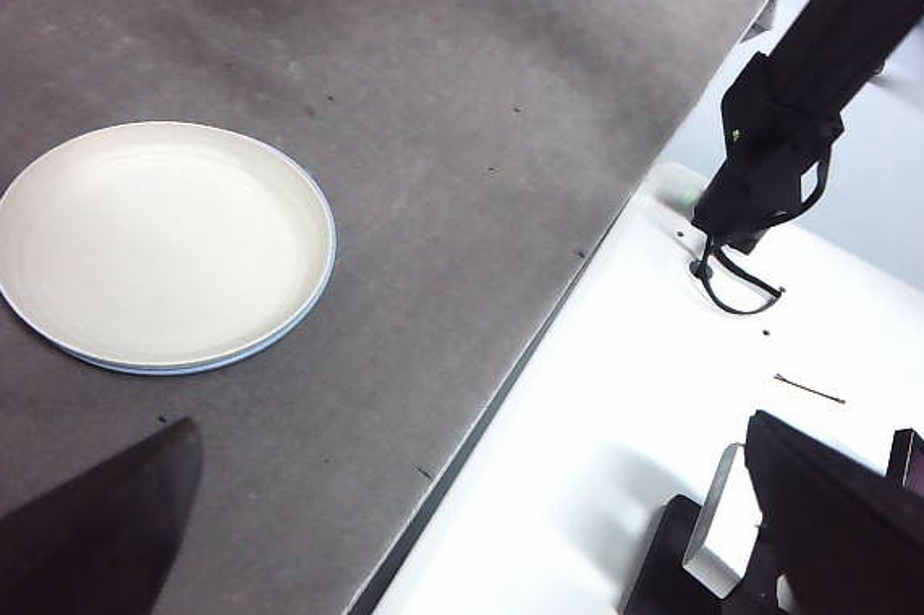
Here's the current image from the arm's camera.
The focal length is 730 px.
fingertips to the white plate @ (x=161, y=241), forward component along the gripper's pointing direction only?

37.0 centimeters

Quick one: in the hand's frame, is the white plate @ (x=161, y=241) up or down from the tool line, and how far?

down: 9.5 centimeters

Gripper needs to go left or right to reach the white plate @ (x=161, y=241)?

left

